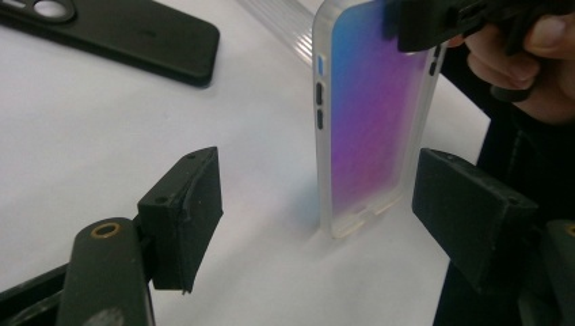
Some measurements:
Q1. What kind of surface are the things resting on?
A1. A plain white surface

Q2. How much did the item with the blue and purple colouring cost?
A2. I can't tell its price from the photo.

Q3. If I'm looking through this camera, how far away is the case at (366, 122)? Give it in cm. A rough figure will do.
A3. 15

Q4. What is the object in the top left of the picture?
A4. It looks like a black phone case, or a phone in one.

